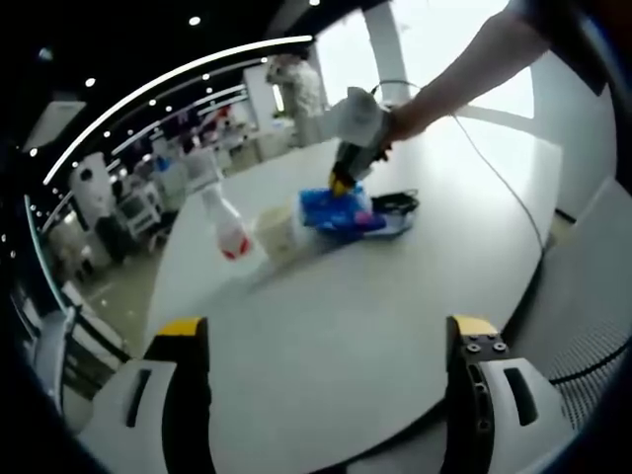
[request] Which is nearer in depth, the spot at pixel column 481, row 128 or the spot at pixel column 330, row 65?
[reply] Closer: the spot at pixel column 481, row 128
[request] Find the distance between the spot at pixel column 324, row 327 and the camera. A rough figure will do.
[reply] I'd estimate 252 mm.
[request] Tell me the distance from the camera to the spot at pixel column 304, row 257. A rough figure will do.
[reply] About 375 mm from the camera.
